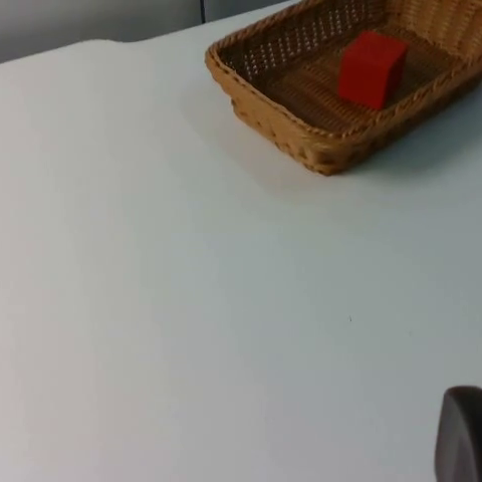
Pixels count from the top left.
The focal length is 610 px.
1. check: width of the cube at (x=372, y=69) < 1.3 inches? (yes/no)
No.
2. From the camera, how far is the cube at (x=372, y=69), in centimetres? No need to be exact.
59 centimetres.
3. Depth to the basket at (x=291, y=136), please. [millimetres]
544 millimetres.
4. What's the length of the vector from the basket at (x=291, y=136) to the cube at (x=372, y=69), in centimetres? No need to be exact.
12 centimetres.
